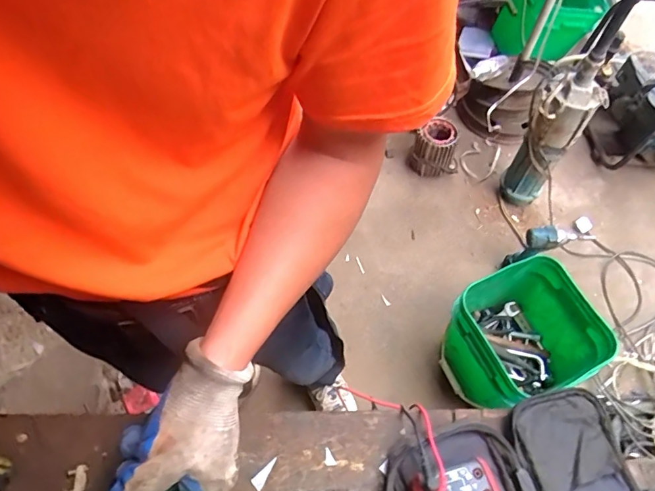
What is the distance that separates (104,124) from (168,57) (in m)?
0.06

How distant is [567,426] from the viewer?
42.0 centimetres

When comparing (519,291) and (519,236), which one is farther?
(519,236)

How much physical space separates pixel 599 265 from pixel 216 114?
1.32m

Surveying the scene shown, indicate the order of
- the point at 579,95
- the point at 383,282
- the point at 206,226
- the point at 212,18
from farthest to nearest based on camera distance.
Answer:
1. the point at 383,282
2. the point at 579,95
3. the point at 206,226
4. the point at 212,18

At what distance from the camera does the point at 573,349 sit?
3.342 feet

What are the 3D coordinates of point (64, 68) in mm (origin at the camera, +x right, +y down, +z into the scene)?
(-126, -85, 236)

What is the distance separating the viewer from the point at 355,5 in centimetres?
23.9

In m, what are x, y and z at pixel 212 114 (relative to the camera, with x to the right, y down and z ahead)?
(-0.067, -0.078, 0.281)

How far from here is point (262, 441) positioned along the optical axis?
44.6cm

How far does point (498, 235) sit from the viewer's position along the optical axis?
1.36 m

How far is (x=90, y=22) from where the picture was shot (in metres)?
0.22

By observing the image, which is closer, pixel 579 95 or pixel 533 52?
pixel 579 95

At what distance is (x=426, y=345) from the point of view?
120.0 cm

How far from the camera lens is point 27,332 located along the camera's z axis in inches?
46.88

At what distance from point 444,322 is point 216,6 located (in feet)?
3.64

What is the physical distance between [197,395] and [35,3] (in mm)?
244

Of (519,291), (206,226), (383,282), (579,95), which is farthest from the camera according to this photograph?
(383,282)

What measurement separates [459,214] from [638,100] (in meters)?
0.56

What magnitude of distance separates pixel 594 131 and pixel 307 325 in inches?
53.82

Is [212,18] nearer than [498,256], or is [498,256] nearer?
[212,18]

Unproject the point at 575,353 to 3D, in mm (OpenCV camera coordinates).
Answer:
(570, 248, 1020)

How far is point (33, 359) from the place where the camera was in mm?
1165
